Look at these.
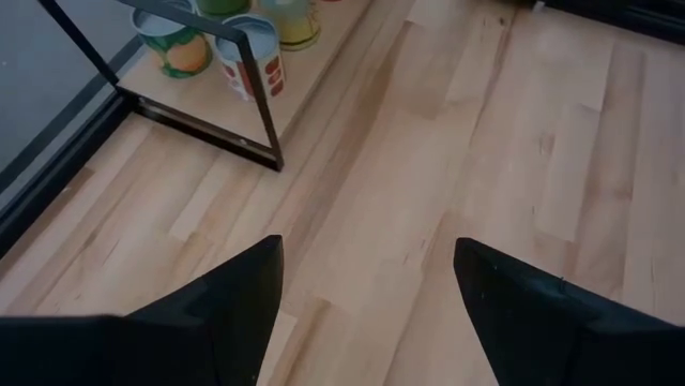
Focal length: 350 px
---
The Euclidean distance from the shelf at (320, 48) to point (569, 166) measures 323 mm.
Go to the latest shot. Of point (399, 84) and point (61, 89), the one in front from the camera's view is point (399, 84).
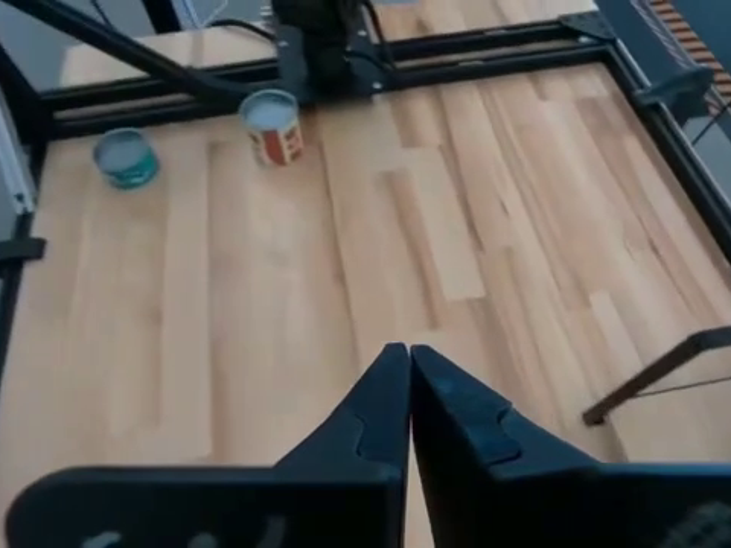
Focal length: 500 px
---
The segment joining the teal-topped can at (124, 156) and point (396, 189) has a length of 311 mm.
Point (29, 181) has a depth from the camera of 567 mm.
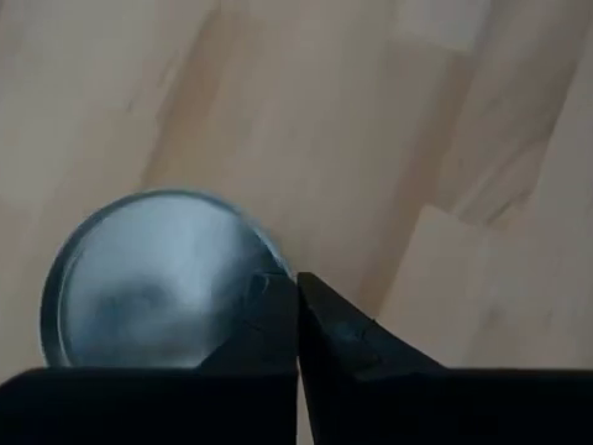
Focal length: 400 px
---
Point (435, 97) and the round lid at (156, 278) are 166 mm apart.
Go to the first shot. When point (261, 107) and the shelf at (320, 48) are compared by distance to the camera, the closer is point (261, 107).
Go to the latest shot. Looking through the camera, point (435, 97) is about 207 mm away.
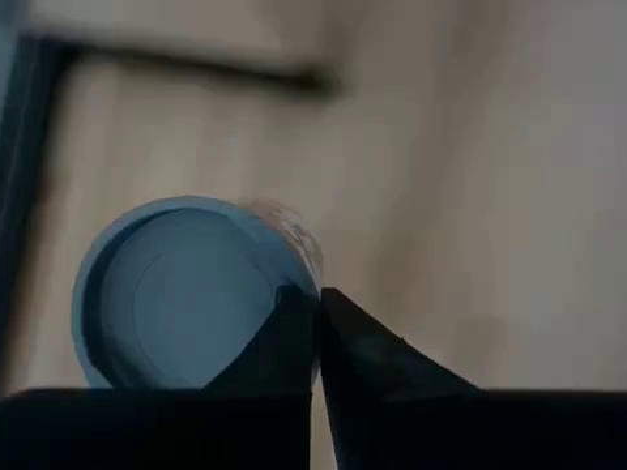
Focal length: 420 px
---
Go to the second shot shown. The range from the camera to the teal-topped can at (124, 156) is 556 mm.
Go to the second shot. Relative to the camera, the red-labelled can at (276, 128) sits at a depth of 534 mm.
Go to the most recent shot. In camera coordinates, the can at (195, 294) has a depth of 109 mm.
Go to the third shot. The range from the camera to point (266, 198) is 203 mm.
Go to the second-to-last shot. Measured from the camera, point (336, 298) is 89 mm away.
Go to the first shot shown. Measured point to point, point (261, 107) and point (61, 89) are 1754 mm apart.
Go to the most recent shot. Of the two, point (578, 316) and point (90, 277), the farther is point (578, 316).
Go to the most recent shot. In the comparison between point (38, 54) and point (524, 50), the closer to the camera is point (524, 50).
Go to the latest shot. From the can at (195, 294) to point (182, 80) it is 203 mm.
